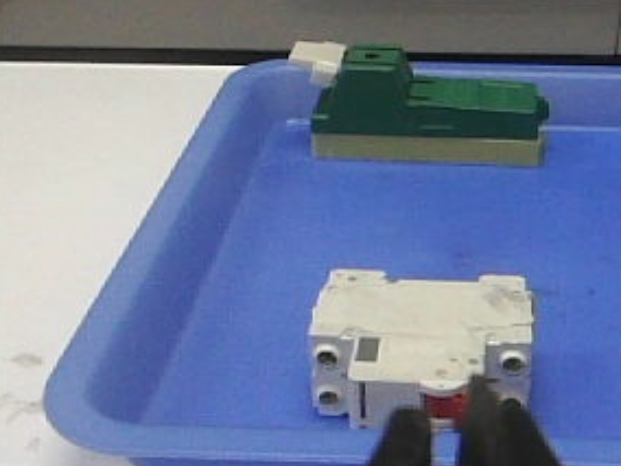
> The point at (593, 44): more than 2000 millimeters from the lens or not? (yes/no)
No
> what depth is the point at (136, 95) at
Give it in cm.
Approximately 65.5 centimeters
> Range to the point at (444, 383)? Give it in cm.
Approximately 33.8 centimeters
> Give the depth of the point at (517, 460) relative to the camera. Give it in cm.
Approximately 10.2 centimeters
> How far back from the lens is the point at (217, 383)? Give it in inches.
Approximately 15.9 inches
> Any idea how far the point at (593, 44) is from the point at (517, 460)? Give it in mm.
Approximately 602 millimeters
